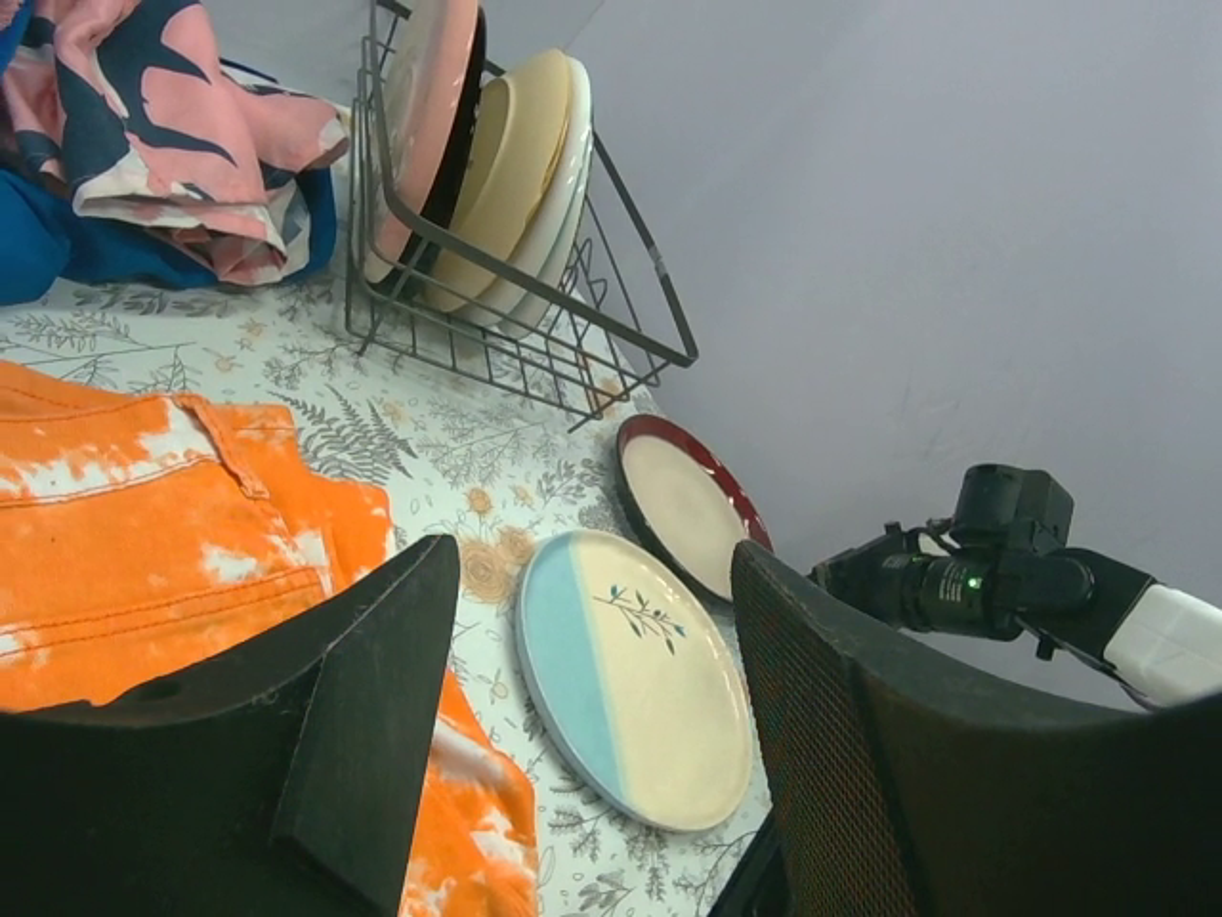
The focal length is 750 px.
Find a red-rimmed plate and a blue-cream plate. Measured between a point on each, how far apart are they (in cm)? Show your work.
Red-rimmed plate: pixel (690, 511), depth ≈ 68.1 cm
Blue-cream plate: pixel (634, 682), depth ≈ 48.3 cm
Difference in the image plane ≈ 11.6 cm
Depth difference = 68.1 − 48.3 = 19.8 cm
Distance = √(difference in the image plane² + depth difference²) = √(11.6² + 19.8²) = 22.9 cm
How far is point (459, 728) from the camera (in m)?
0.35
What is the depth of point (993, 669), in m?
0.71
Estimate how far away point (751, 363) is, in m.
0.78
